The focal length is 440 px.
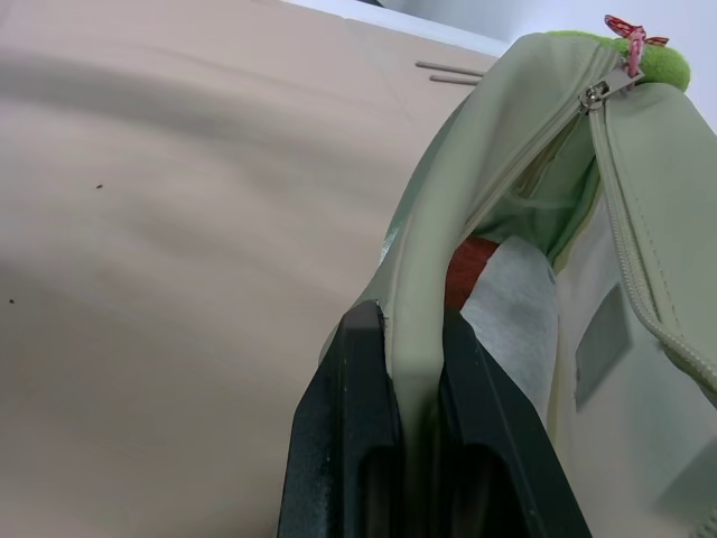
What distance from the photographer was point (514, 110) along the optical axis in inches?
4.81

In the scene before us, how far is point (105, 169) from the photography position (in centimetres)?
27.3

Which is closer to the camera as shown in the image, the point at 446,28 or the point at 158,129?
the point at 158,129

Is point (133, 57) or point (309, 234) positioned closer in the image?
point (309, 234)

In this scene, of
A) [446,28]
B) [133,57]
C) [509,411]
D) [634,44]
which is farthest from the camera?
[446,28]

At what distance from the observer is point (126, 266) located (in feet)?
0.734

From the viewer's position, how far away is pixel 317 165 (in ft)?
1.135

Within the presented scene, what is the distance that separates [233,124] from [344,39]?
12.56 inches

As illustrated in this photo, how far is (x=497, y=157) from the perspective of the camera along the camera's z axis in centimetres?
11.7

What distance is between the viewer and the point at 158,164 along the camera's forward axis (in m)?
0.292

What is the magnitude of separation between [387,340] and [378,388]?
0.43 inches

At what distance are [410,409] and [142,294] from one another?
0.610 feet

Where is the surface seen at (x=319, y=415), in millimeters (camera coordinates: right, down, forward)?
(-5, 21, 63)

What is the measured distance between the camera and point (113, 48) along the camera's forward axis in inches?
15.07

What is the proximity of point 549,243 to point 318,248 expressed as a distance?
14.9 centimetres

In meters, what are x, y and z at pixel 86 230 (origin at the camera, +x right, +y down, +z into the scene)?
(-0.141, -0.021, 0.233)

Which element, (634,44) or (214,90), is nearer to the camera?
(634,44)

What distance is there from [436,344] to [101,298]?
189mm

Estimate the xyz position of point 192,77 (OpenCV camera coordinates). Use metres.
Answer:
(-0.142, -0.169, 0.387)

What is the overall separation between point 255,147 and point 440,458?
1.029 feet

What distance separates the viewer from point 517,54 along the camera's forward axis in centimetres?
12.8

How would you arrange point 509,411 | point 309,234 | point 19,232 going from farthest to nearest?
point 309,234
point 19,232
point 509,411

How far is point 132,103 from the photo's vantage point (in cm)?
33.4
